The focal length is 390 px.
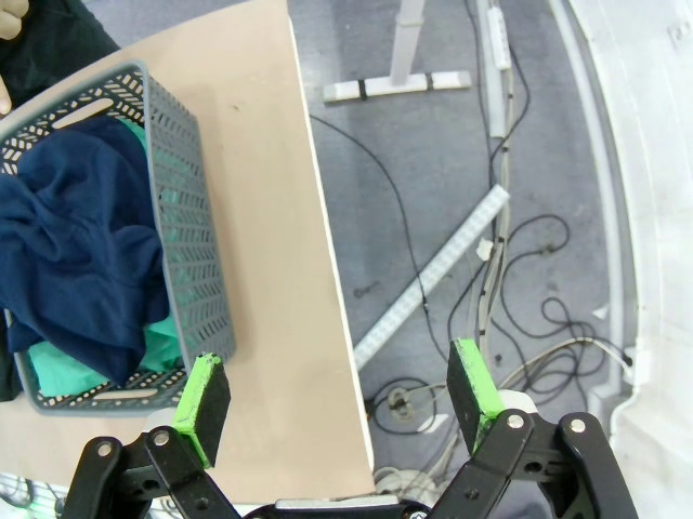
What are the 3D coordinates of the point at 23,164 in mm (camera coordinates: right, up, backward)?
(-282, 91, -252)

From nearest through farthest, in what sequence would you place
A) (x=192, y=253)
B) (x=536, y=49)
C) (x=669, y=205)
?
(x=192, y=253) → (x=669, y=205) → (x=536, y=49)

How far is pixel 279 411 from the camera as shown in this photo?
1.323 ft

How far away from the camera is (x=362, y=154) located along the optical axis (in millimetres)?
1270

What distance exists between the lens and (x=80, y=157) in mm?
258

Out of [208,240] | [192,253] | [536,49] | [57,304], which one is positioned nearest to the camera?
[57,304]

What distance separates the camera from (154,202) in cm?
26.8

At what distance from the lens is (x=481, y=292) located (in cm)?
127.0

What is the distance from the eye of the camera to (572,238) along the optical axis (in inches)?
48.39

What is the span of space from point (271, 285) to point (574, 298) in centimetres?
122.2

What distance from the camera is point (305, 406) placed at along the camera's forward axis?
0.401 meters

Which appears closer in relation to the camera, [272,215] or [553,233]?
[272,215]

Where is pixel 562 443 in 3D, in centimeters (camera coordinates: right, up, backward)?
(5.6, -4.5, -8.4)

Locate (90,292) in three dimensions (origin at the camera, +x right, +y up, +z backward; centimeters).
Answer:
(-19.5, -1.8, -25.8)

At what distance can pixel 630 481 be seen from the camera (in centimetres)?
97.0

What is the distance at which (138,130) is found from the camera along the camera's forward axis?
0.322 m

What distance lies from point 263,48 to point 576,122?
1280 mm

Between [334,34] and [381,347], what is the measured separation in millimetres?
1130

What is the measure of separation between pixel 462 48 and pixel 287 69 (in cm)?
113.3

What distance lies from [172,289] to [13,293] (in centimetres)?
14.0

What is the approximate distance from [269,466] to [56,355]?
0.263 meters

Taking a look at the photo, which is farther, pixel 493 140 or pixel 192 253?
pixel 493 140

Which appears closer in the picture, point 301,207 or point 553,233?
point 301,207
